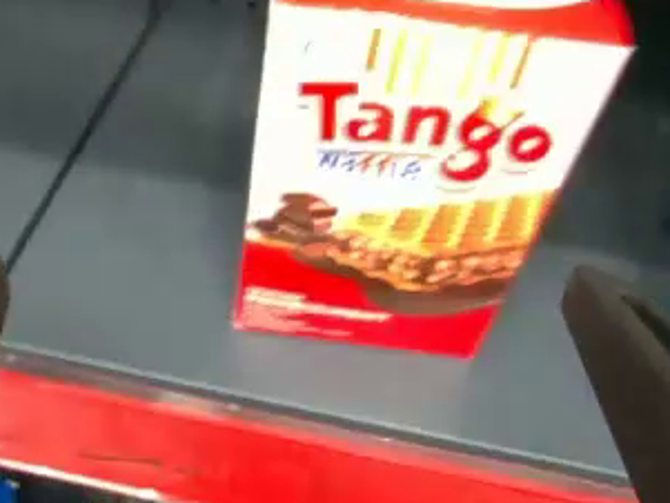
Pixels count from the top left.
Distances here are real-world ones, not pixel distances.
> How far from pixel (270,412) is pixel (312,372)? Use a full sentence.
distance from pixel (312,372) to pixel (270,412) is roughly 26 mm
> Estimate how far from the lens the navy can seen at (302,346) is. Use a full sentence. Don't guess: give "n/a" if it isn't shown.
n/a
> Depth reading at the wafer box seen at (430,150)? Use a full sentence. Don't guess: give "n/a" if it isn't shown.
The distance between the lens and the wafer box seen at (430,150) is 243 mm.
